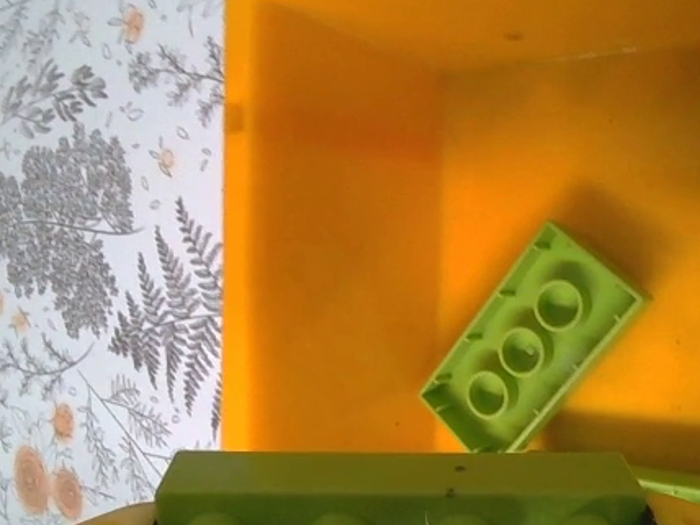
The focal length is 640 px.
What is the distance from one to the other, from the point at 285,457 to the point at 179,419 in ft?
0.694

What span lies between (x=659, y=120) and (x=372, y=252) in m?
0.080

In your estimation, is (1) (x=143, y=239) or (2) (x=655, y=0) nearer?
(2) (x=655, y=0)

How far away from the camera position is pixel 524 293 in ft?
0.551

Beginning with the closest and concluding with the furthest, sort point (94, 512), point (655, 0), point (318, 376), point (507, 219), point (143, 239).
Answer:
point (655, 0), point (318, 376), point (507, 219), point (143, 239), point (94, 512)

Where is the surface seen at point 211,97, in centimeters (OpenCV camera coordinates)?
(-5.6, -6.7, 26.5)

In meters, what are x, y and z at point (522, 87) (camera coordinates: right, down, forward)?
(0.048, -0.049, 0.177)

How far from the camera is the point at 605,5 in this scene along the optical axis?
0.433 ft

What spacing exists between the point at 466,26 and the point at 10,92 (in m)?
0.314

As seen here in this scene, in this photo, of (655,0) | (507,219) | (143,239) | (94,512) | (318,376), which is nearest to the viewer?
(655,0)

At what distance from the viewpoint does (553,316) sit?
16.1 cm

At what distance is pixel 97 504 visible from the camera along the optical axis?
32.8cm

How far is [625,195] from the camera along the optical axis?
6.32 inches

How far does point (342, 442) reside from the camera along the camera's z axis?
0.540ft

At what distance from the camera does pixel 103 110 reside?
0.314 meters

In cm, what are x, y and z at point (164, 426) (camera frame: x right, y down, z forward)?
(-8.4, 7.4, 29.1)

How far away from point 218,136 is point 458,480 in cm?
20.9

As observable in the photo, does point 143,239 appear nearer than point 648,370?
No

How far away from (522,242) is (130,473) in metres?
0.228

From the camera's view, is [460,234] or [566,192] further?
[460,234]

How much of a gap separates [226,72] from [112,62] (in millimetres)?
197

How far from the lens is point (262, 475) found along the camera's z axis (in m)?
0.083

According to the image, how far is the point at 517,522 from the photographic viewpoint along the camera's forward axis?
3.07 inches
